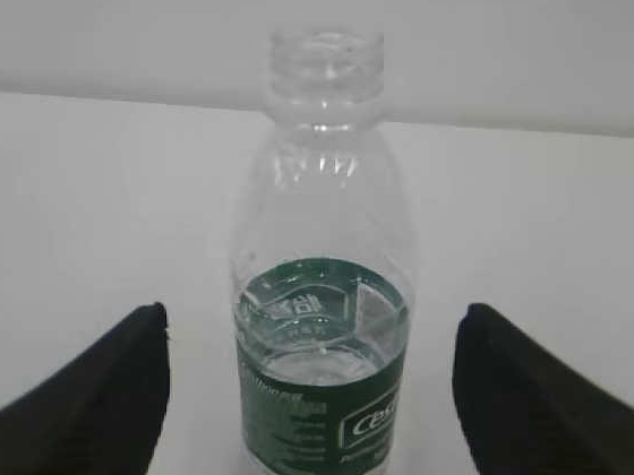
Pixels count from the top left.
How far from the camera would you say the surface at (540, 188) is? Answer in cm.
39.4 centimetres
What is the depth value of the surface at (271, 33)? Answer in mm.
451 millimetres
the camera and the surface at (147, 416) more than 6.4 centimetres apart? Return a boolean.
true
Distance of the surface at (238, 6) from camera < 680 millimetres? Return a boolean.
true
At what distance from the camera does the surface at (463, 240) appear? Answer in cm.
34.8 centimetres
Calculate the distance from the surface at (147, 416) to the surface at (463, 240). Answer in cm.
27.3 centimetres
